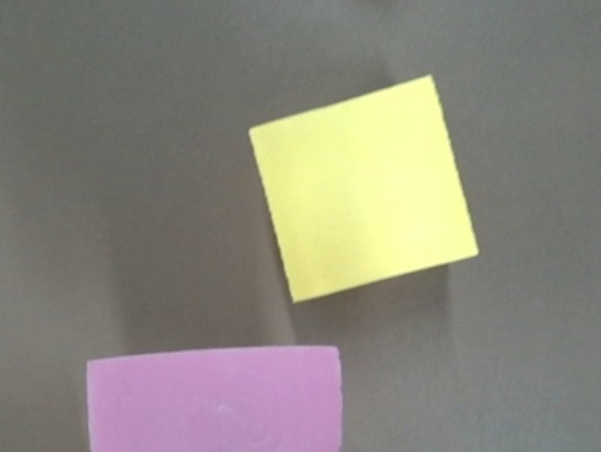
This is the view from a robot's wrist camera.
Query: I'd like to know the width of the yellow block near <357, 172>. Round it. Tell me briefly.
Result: My estimate is 6 centimetres.
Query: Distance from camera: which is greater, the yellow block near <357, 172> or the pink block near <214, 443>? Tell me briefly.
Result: The yellow block.
